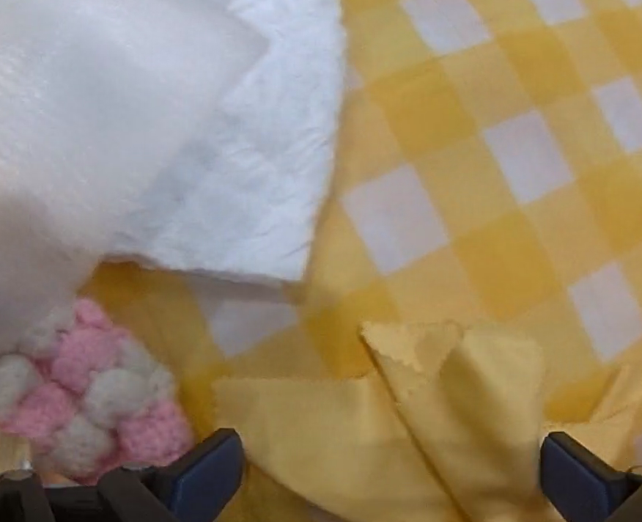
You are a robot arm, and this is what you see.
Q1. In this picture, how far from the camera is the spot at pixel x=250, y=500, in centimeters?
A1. ~16.3 cm.

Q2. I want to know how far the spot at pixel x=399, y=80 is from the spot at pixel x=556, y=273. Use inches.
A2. ~3.5 in.

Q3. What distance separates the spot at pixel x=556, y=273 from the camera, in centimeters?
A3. ~18.2 cm.

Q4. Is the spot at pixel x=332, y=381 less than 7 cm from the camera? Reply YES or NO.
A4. NO.

